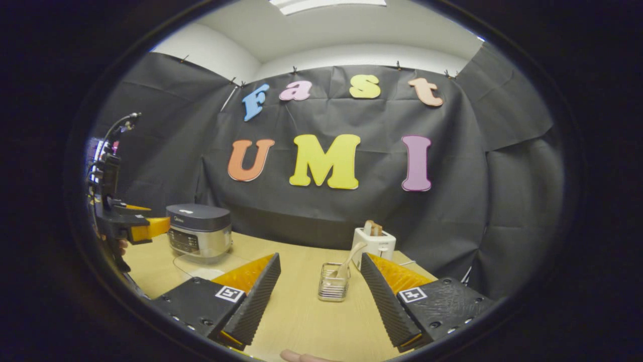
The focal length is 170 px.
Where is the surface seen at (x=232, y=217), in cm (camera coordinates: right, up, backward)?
(-51.7, -14.3, -89.7)

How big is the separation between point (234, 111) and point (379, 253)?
1409 millimetres

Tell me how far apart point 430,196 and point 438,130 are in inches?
15.40

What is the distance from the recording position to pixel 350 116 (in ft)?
2.640

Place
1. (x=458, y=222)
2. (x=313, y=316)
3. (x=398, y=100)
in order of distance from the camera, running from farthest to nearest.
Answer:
(x=398, y=100)
(x=458, y=222)
(x=313, y=316)

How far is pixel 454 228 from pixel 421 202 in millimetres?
247

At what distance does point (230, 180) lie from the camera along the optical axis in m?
0.912

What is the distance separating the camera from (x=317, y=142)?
2.690 ft

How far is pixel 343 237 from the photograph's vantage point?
0.766 metres

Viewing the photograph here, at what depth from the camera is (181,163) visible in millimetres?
825

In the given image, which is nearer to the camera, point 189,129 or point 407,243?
point 407,243

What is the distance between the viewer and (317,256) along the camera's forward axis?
0.674 meters

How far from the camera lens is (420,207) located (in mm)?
678

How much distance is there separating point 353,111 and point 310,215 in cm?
68.6

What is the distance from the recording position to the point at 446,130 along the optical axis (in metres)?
0.611

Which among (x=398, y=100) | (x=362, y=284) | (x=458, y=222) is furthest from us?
(x=398, y=100)

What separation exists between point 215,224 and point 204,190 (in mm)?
740

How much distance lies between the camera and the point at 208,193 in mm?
956

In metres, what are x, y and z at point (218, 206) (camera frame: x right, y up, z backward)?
(-0.639, -0.072, -0.922)

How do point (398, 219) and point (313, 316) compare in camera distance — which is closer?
point (313, 316)

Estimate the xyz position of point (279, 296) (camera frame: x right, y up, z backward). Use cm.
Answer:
(-9.8, -28.6, -33.5)

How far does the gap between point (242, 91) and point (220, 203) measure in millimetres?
1109

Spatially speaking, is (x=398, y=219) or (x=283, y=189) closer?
(x=398, y=219)
